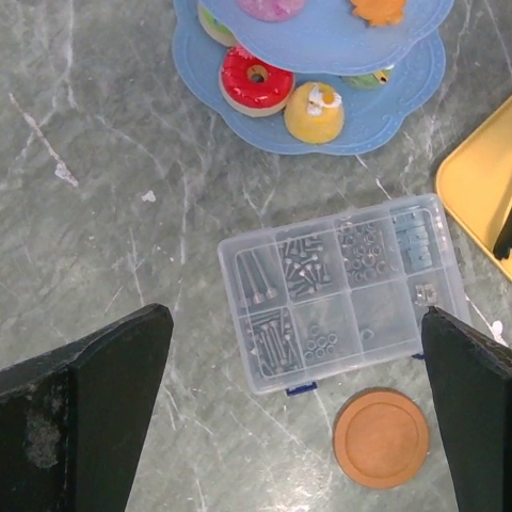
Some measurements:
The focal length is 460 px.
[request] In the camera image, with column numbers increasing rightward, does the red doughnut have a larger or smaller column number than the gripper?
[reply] Smaller
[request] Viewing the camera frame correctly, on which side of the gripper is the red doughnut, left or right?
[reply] Left
